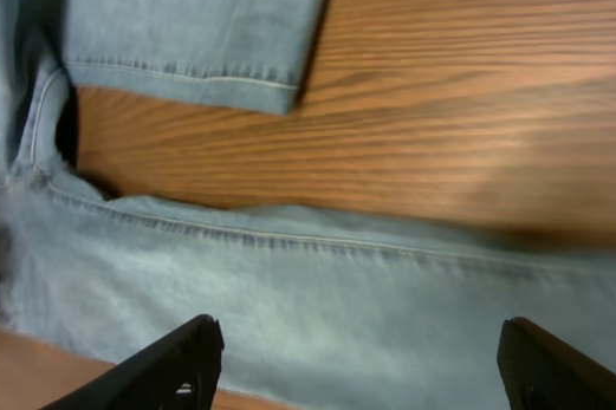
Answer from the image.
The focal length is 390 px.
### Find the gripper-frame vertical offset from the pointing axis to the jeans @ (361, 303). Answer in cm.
Down by 11.6 cm

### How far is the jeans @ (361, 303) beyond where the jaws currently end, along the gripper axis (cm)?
Approx. 15.0 cm

